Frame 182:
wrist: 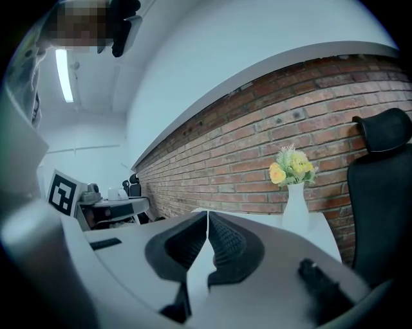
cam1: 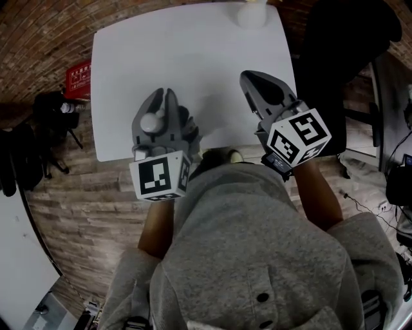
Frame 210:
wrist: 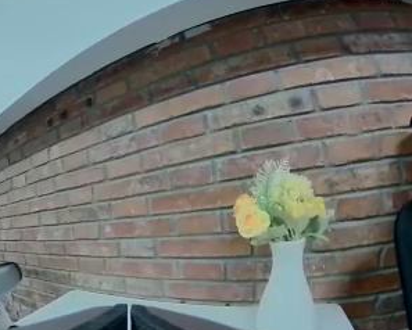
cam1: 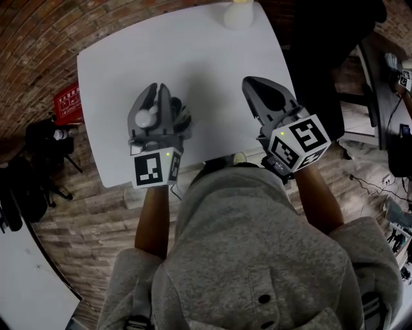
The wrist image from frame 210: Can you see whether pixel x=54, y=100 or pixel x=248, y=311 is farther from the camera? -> pixel x=54, y=100
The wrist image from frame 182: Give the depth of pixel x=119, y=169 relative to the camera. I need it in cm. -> 214
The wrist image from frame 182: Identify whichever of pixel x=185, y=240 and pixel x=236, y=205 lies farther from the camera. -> pixel x=236, y=205
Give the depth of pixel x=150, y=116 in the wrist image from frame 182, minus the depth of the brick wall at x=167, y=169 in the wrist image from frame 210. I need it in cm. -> 40
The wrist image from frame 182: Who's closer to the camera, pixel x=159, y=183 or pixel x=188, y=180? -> pixel x=188, y=180
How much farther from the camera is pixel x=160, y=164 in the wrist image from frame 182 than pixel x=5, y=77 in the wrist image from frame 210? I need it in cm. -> 68
